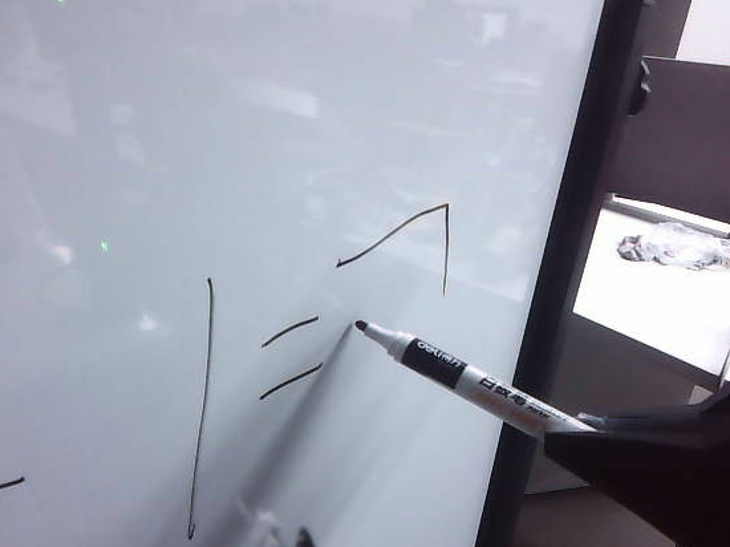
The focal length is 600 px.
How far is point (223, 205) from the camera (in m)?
0.225
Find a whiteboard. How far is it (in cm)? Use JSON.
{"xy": [151, 173], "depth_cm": 20.1}
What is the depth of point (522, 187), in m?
0.371
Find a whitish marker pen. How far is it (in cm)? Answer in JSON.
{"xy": [523, 412], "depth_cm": 26.0}
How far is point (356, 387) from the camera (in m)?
0.325
